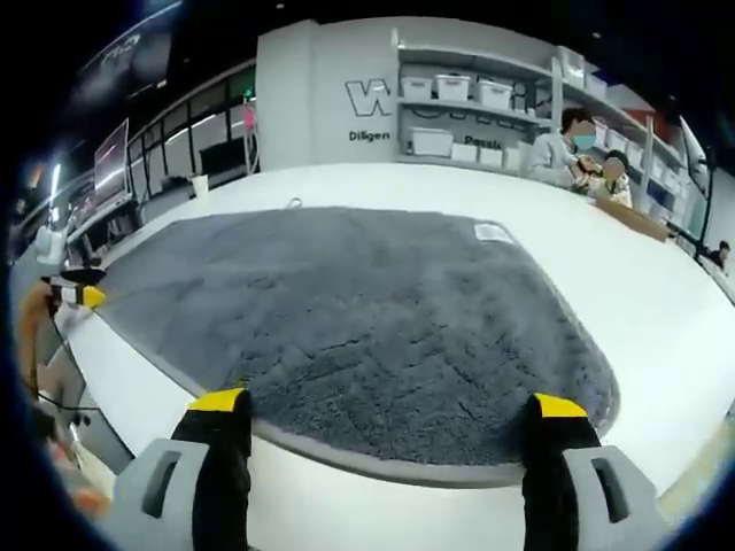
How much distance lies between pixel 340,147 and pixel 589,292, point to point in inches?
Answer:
112.7
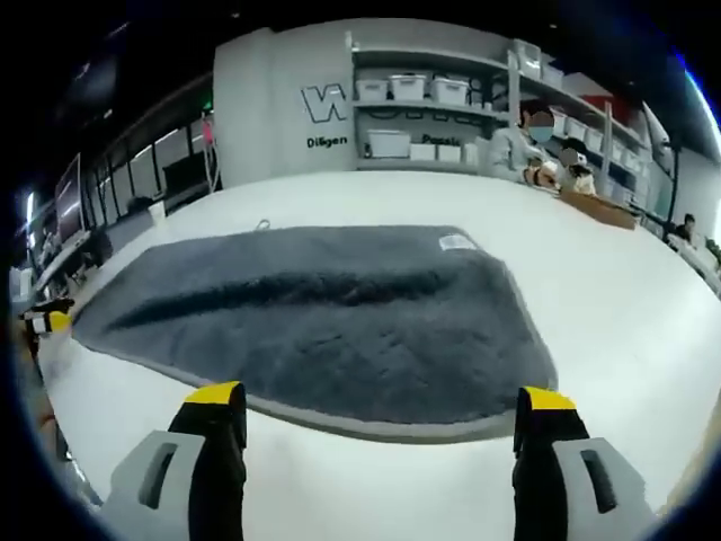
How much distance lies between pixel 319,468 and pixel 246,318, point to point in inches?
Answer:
6.2
